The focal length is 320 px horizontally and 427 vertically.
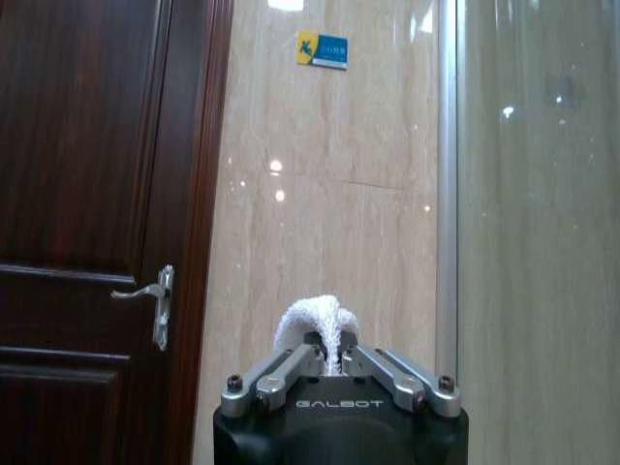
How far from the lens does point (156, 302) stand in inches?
28.41

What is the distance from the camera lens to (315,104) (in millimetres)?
715

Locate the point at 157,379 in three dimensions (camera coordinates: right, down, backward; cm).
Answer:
(-35.8, 23.8, -70.8)

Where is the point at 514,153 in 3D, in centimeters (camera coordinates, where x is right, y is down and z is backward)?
(46.8, -15.1, -73.1)

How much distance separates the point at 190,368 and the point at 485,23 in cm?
90.2

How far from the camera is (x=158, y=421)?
0.699 meters

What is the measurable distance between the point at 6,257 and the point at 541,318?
1.201 meters

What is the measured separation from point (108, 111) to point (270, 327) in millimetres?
571

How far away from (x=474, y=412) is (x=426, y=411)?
64.5cm

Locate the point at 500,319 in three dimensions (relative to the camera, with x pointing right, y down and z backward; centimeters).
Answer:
(40.3, 13.0, -67.9)

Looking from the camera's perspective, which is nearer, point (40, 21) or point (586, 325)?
point (586, 325)

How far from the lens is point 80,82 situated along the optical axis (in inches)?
30.15

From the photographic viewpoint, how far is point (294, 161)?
69.5 centimetres

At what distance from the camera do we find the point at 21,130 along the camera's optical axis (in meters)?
0.739

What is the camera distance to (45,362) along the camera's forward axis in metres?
0.687

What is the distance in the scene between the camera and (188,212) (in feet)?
2.137

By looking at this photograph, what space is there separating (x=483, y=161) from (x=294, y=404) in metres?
0.737

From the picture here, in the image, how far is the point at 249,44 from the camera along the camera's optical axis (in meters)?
0.716

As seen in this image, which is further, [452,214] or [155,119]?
[155,119]

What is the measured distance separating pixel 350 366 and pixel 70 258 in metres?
0.801
